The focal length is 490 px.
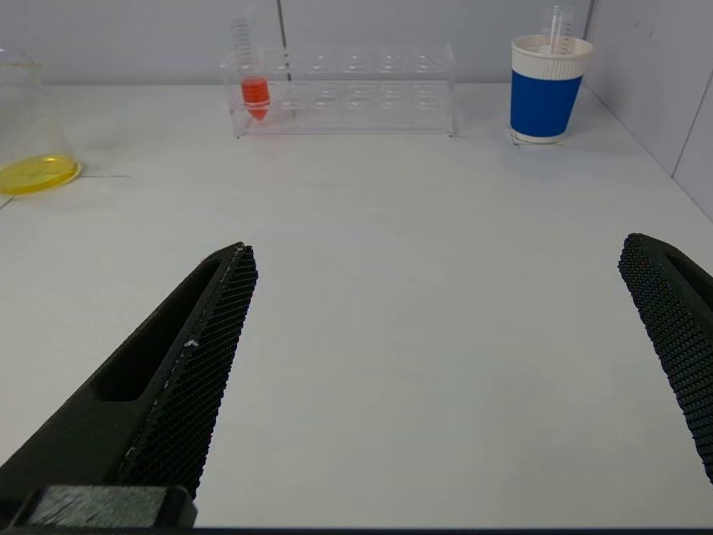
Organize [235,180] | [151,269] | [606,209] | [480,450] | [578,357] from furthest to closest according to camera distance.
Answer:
[235,180] > [606,209] > [151,269] > [578,357] > [480,450]

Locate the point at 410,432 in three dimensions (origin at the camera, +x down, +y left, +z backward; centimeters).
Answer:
(8.3, -2.7, -23.9)

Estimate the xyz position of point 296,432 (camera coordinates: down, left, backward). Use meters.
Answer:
(0.083, 0.029, -0.245)

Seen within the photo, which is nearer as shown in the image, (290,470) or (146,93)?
(290,470)

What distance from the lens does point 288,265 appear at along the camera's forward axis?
1.156 feet

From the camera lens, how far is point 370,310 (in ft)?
1.019

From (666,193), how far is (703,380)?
0.391m

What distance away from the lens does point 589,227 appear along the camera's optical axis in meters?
0.368

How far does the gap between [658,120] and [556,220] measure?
7.09 inches

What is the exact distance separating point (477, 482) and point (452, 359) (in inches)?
2.93

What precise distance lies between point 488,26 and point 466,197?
33.4cm

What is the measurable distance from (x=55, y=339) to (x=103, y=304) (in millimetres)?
35

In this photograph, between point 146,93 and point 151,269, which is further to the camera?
point 146,93

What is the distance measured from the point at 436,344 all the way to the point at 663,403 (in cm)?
12.6

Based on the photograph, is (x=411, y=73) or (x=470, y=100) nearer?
(x=470, y=100)

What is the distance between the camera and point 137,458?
71 millimetres

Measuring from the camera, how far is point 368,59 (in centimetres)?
65.5

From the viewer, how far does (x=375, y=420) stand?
0.810 feet

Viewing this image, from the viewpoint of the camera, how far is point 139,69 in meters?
0.689

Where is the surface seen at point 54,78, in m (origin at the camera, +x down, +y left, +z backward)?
(-0.261, 0.415, -0.708)

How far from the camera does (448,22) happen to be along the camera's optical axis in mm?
620

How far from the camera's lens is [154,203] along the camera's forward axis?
0.434 meters

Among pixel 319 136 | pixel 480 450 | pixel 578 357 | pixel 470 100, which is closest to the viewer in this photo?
pixel 480 450
